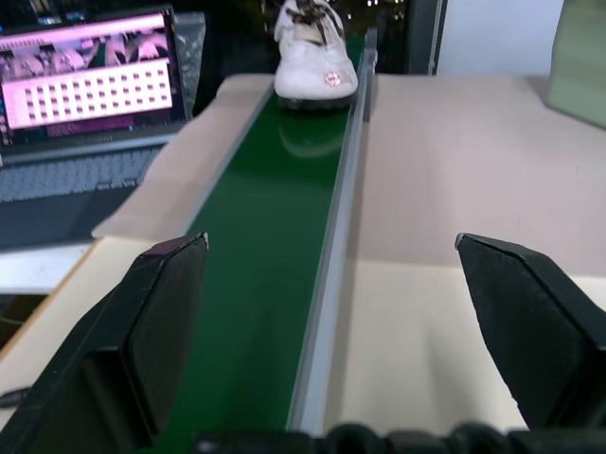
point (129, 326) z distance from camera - 2.4 in
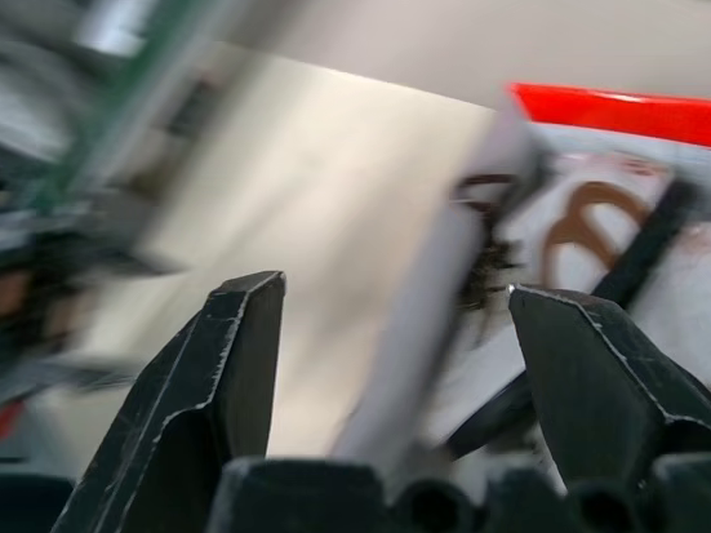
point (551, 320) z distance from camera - 3.5 in
